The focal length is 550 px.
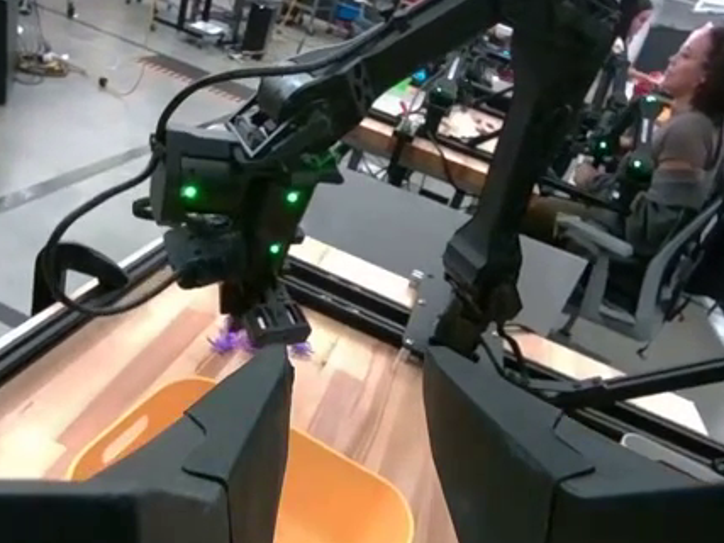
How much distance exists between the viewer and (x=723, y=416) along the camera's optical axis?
2.42 metres

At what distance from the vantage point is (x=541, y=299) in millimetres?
1579

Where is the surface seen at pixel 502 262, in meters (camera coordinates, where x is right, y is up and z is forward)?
(0.150, 0.010, 0.609)

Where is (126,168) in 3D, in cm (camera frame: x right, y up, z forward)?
(-126.2, 55.0, 284.1)

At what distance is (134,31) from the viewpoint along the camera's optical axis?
517.1cm

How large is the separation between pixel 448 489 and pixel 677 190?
1849mm

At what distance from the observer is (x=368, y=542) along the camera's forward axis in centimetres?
38.9

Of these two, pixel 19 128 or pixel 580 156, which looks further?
pixel 19 128

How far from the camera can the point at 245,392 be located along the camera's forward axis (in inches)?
3.15

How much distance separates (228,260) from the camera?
0.45 meters

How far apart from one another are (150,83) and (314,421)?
4235 millimetres

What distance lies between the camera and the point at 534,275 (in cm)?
157.0

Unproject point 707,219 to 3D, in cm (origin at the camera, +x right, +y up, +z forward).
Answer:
(103.9, 15.5, 174.4)

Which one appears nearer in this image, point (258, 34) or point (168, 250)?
point (168, 250)

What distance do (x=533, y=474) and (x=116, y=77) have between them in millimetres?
4636

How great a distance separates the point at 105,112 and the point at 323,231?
2469 mm

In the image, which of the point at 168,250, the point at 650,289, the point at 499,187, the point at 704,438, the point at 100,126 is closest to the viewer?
the point at 168,250

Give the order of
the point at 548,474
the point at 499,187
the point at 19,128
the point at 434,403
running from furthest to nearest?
the point at 19,128 > the point at 499,187 > the point at 434,403 > the point at 548,474

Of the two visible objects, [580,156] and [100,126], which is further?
[100,126]

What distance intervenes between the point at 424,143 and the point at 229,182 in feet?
4.31

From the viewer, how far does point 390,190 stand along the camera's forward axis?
63.22 inches

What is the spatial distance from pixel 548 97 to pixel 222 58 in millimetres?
5392

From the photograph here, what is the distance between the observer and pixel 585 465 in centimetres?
6.3
